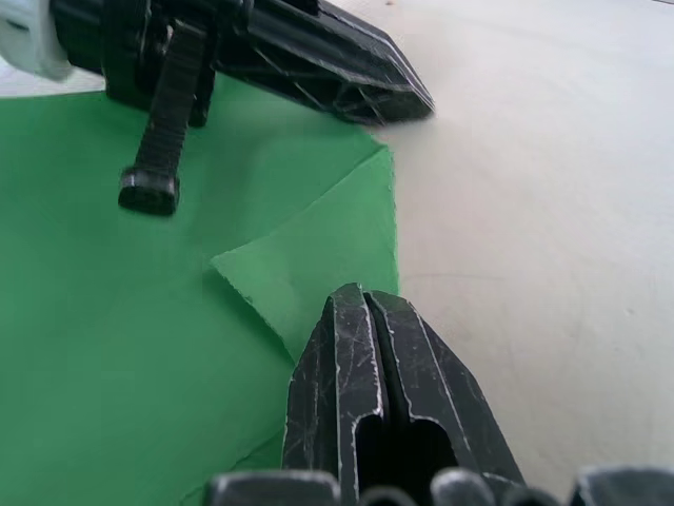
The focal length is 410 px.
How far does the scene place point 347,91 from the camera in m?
0.133

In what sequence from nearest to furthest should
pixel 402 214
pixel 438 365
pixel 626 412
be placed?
1. pixel 438 365
2. pixel 626 412
3. pixel 402 214

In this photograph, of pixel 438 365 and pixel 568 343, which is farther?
pixel 568 343

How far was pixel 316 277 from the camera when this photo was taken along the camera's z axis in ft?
0.350

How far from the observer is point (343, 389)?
6.1cm

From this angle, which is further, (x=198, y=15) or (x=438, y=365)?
(x=198, y=15)

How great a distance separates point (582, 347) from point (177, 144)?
0.118 meters

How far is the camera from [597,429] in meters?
0.090

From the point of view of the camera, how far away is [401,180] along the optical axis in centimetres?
13.7

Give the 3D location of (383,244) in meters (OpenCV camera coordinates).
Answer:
(0.013, -0.002, 0.117)

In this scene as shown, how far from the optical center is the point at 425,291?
114mm

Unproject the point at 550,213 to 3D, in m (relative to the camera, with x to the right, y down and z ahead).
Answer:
(0.068, -0.012, 0.131)

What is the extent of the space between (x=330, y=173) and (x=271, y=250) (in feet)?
0.125

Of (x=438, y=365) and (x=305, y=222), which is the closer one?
(x=438, y=365)

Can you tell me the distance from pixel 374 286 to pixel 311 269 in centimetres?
1.7

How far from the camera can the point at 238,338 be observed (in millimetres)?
102

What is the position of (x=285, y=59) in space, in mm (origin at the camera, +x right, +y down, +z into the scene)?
(-15, -57, 123)

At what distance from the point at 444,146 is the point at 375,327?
96 mm

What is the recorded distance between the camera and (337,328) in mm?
72

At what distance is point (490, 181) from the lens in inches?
5.49

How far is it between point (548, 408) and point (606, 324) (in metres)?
0.031

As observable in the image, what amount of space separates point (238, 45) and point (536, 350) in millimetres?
118

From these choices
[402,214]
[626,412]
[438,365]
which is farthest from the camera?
[402,214]
